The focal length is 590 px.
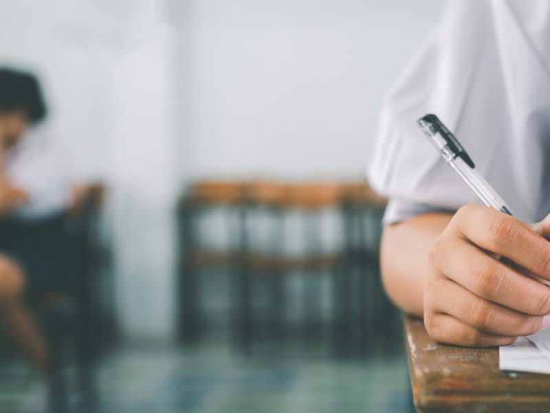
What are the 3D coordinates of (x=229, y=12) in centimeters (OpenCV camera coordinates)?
(-30, -131, 399)

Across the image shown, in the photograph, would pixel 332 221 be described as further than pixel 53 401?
Yes

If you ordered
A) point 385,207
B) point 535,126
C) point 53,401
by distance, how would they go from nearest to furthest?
point 535,126
point 53,401
point 385,207

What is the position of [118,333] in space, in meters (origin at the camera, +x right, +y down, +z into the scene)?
(-0.97, 0.78, 3.63)

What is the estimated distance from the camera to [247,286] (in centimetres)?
357

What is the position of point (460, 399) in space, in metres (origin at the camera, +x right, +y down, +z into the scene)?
(0.11, 0.11, 0.35)

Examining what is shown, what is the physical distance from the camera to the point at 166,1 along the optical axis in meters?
3.68

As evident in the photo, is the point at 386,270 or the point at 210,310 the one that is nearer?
the point at 386,270

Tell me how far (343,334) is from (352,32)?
2.00m

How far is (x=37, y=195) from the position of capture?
87.1 inches

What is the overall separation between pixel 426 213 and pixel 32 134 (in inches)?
83.3

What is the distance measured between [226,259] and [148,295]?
0.59 meters

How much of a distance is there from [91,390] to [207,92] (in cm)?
215

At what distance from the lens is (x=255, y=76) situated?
4.04 meters

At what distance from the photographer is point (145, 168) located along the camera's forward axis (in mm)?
3621

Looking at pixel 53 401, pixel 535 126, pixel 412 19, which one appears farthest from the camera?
pixel 412 19

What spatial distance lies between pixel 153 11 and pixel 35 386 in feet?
7.37

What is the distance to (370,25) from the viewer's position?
3.96 meters

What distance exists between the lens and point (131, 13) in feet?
12.0

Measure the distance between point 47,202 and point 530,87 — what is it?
197 cm

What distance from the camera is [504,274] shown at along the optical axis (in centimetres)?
40

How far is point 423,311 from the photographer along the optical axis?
20.3 inches

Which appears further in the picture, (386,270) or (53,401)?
(53,401)
